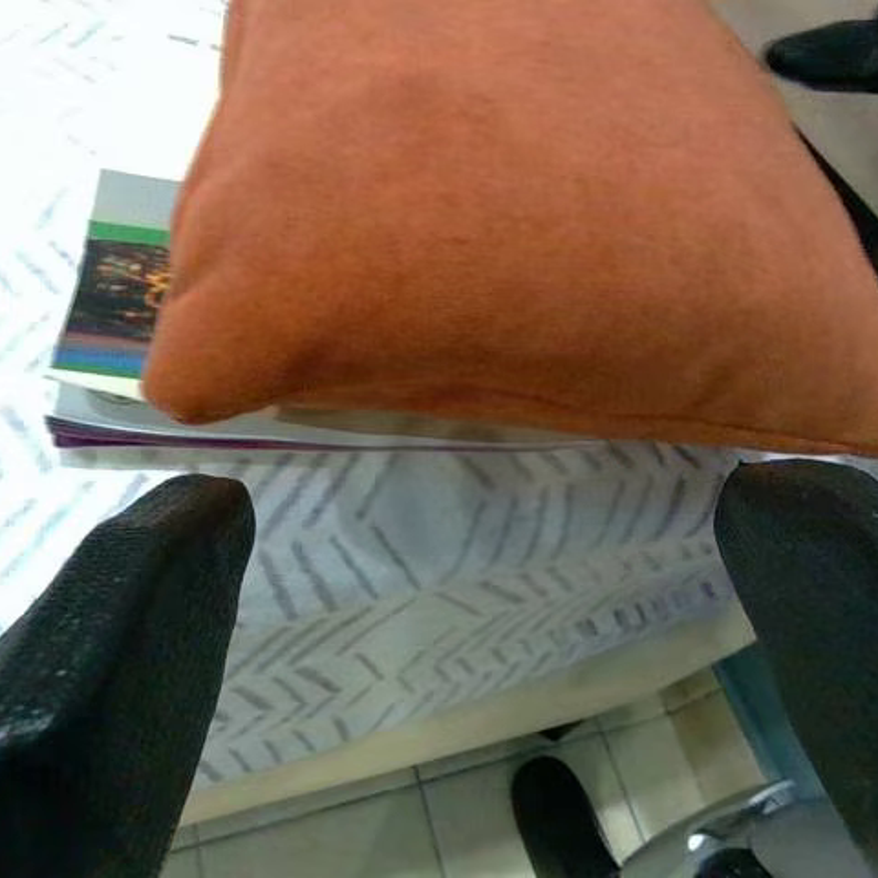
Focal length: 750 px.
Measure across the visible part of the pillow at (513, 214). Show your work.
True size ≈ 20.8 cm
Endpoints: (179, 198), (852, 231)
Size in the image = √((852 − 179)² + (231 − 198)²) = 674 px
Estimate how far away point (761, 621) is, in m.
0.091
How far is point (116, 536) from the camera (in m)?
0.074
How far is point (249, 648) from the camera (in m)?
0.260
